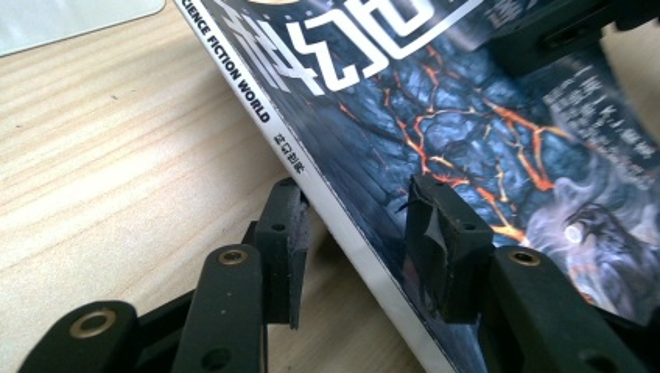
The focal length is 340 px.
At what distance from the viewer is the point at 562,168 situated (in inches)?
5.98

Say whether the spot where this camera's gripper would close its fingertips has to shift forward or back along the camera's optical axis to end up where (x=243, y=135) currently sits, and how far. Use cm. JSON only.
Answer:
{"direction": "forward", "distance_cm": 2.1}

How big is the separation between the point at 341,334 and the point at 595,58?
0.594 ft

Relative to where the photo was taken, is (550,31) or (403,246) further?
(550,31)

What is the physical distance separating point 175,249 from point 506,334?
0.320 feet

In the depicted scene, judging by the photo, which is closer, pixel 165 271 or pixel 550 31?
pixel 165 271

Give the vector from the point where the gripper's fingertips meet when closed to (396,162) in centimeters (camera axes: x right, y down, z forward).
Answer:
(1.5, -1.6, 1.1)

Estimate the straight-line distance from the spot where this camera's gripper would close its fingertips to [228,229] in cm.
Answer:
4.6

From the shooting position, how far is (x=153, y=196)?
0.385ft

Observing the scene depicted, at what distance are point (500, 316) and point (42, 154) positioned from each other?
0.146 metres

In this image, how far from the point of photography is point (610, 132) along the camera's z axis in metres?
0.164

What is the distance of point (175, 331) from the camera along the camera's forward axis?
65 millimetres

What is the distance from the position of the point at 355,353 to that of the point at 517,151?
0.360 ft

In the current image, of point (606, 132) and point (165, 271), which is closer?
point (165, 271)

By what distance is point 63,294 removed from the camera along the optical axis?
100 mm

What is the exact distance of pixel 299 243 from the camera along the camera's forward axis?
0.270 feet

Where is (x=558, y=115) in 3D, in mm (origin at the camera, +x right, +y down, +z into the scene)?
(112, -35, 165)

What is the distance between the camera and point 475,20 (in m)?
0.167

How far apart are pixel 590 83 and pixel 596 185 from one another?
0.177 feet

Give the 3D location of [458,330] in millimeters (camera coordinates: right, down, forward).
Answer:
(35, 39, 91)

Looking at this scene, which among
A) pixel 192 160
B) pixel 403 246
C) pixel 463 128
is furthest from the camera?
pixel 463 128

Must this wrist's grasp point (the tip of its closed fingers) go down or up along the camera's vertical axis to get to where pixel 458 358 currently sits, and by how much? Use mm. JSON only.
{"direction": "down", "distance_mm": 37}

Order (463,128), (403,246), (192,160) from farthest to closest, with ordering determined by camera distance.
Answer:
(463,128)
(192,160)
(403,246)

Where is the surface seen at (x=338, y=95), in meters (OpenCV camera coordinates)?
(0.003, -0.037, 0.135)

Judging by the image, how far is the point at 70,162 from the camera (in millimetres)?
116

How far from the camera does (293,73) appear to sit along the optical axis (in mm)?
129

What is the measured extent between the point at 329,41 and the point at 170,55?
2.72 inches
